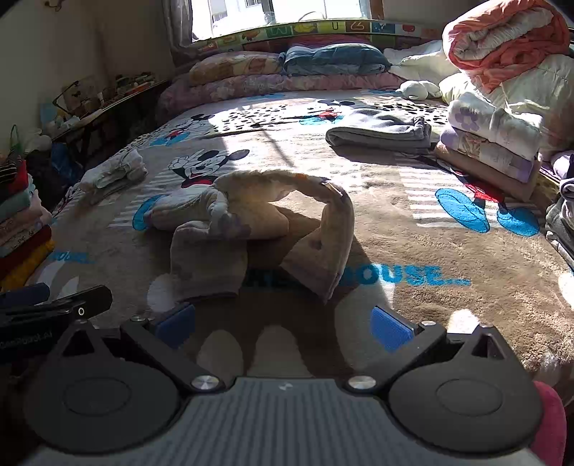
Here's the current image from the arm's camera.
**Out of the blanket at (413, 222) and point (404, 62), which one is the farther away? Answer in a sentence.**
Seen from the camera, of the blanket at (413, 222) and point (404, 62) the further one is point (404, 62).

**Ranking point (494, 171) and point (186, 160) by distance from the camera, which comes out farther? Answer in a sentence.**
Seen from the camera, of point (494, 171) and point (186, 160) the further one is point (186, 160).

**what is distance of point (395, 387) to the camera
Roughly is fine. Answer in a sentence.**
Point (395, 387) sits 5 cm from the camera.

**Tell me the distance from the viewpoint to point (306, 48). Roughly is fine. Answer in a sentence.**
In this image, the depth of point (306, 48) is roughly 118 cm.

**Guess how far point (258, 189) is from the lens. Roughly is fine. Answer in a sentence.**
The camera's distance to point (258, 189) comes out to 31 cm.

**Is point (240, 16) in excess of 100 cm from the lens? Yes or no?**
Yes.

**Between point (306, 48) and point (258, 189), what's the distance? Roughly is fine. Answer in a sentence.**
The distance separating point (306, 48) and point (258, 189) is roughly 133 cm.

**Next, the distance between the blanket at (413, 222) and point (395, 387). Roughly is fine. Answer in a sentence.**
The 3D distance between the blanket at (413, 222) and point (395, 387) comes to 35 cm.

